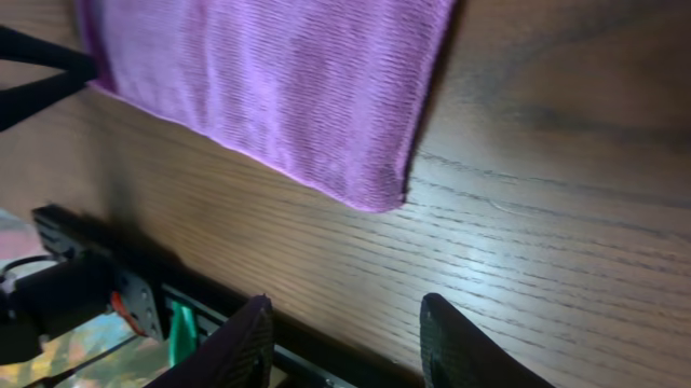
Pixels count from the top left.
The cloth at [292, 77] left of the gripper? yes
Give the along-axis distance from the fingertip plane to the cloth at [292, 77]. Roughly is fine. roughly 4 inches
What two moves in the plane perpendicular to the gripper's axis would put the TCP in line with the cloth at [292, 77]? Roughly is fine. left by 1 inch, up by 2 inches
